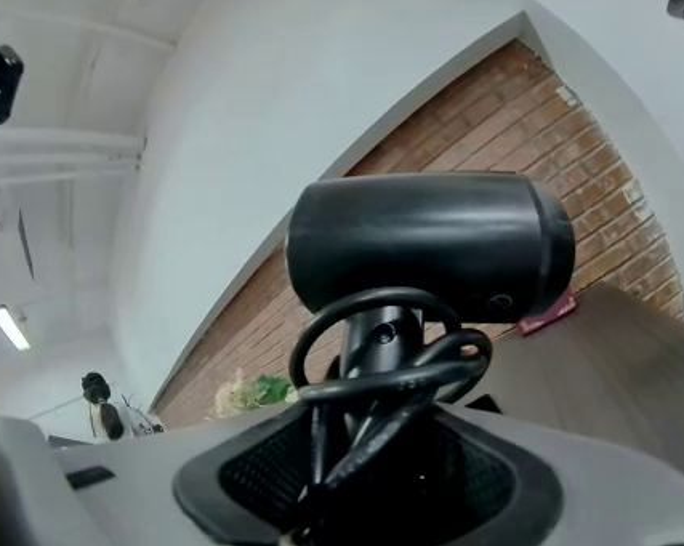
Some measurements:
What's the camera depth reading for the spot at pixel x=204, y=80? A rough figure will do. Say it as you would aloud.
Ninety-five centimetres.
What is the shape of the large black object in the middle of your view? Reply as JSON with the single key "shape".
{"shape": "cylinder"}
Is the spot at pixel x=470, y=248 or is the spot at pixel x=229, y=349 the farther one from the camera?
The spot at pixel x=229, y=349.
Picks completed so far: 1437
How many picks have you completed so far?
1437 picks
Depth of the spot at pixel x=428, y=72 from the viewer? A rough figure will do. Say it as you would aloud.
Forty-eight centimetres.
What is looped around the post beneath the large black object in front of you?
a black cable
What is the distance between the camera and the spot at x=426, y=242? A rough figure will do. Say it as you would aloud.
Ten centimetres.
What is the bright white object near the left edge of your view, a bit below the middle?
a ceiling light
